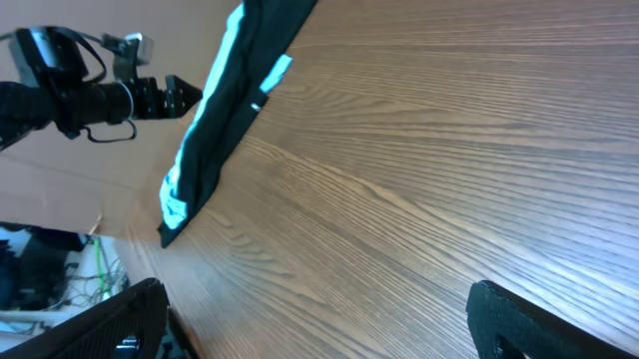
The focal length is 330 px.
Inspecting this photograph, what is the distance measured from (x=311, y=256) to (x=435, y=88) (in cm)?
28.2

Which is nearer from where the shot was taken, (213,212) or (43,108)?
(43,108)

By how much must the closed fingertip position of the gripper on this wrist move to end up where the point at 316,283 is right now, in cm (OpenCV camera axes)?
(-0.1, 10.7, 33.8)

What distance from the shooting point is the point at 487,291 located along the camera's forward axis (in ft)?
0.28

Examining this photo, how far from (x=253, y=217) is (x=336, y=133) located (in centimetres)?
20.5

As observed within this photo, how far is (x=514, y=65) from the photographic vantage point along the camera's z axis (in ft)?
1.21

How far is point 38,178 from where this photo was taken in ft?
2.47

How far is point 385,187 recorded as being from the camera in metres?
0.42

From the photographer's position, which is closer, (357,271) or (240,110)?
(357,271)

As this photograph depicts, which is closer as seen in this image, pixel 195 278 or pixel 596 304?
pixel 596 304

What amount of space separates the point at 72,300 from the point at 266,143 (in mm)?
3530

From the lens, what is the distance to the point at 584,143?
0.990 ft

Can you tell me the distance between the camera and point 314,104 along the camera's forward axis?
0.56m

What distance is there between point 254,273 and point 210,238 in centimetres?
15.2

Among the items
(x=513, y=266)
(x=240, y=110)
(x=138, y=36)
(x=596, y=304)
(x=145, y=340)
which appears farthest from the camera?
(x=240, y=110)

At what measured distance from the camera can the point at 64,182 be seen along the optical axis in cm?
78.8

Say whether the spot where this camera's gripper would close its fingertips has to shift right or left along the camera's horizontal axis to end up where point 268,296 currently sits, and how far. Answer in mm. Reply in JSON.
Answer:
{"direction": "left", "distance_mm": 71}

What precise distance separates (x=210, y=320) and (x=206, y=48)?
2.345 ft

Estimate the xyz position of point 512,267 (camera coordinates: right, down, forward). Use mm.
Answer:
(185, 85, 302)

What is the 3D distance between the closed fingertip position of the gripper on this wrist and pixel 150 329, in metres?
0.05

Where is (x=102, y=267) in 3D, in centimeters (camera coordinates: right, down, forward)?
(-197.9, 83.0, 296.4)

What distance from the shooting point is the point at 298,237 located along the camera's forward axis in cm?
48.0

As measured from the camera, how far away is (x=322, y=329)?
0.40m

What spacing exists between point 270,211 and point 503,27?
1.364 ft

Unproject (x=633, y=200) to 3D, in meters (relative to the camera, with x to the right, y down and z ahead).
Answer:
(0.263, 0.019, 0.267)

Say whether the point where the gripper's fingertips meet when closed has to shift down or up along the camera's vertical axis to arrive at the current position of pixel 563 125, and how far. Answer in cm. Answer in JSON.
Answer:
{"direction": "up", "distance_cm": 8.7}

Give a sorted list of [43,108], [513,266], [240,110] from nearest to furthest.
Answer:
1. [513,266]
2. [43,108]
3. [240,110]
